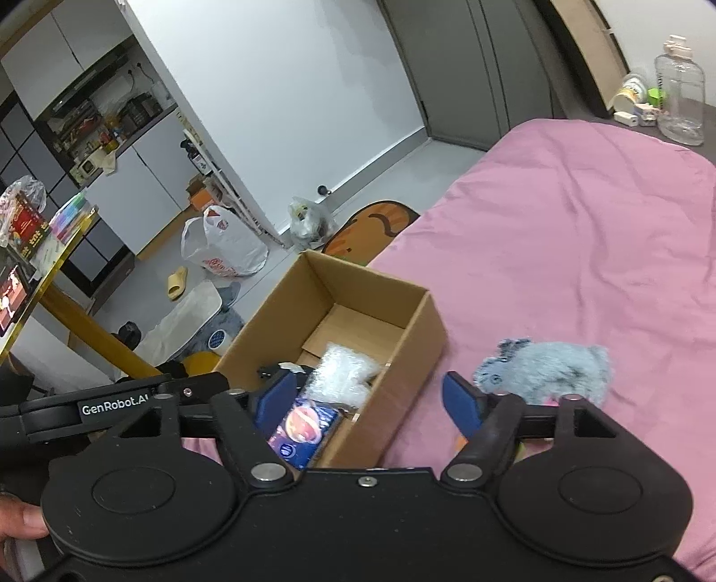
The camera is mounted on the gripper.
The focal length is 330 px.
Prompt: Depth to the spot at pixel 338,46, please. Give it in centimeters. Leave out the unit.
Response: 106.3

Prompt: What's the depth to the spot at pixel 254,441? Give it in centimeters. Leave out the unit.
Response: 6.6

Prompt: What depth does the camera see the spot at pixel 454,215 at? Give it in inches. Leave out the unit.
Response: 17.2

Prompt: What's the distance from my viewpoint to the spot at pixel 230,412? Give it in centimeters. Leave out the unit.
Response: 7.9

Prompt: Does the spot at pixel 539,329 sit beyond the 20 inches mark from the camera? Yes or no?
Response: No

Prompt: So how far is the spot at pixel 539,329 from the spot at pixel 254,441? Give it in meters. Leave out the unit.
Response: 0.299

